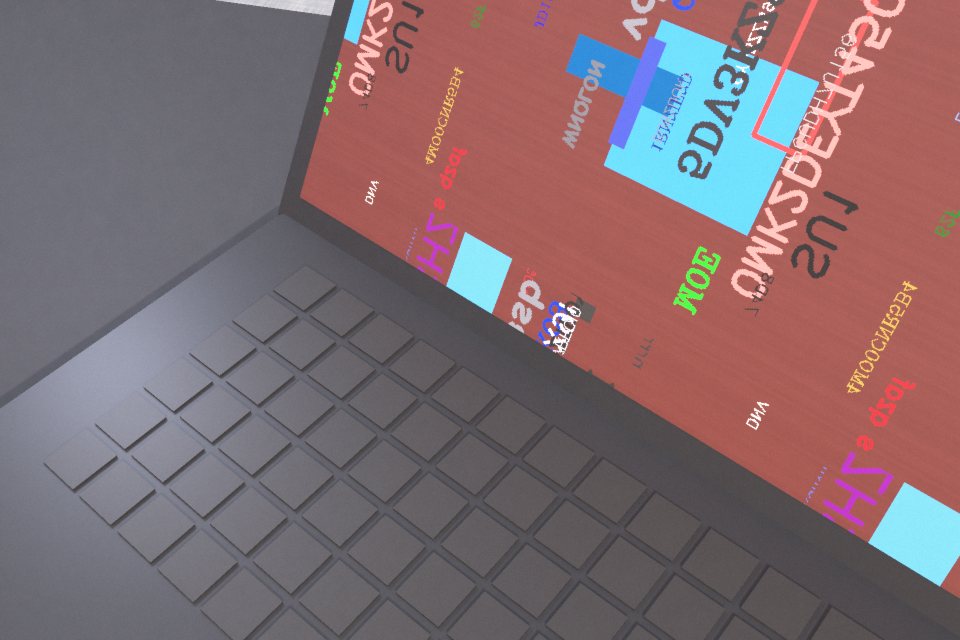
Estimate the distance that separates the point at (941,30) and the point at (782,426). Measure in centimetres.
11.3 cm
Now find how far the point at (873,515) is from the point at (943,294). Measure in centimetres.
6.4 cm
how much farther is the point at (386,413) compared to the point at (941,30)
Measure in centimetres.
7.0 cm
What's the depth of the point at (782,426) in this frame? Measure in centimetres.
28.1 cm
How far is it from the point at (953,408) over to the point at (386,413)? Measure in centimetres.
16.4 cm
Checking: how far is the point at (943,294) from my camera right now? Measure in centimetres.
25.2 cm
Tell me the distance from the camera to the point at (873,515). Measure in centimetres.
27.0 cm
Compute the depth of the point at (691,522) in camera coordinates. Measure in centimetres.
28.6 cm
